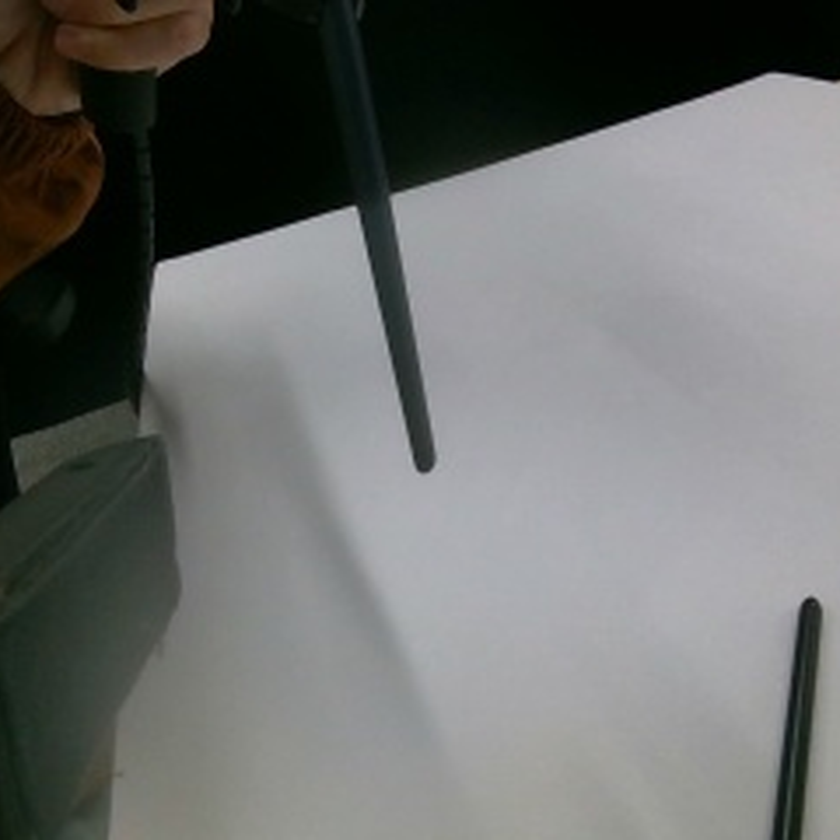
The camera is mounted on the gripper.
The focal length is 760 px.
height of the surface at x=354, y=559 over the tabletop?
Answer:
About 0 millimetres.
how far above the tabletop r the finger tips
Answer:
About 111 millimetres.
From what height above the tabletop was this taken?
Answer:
About 183 millimetres.
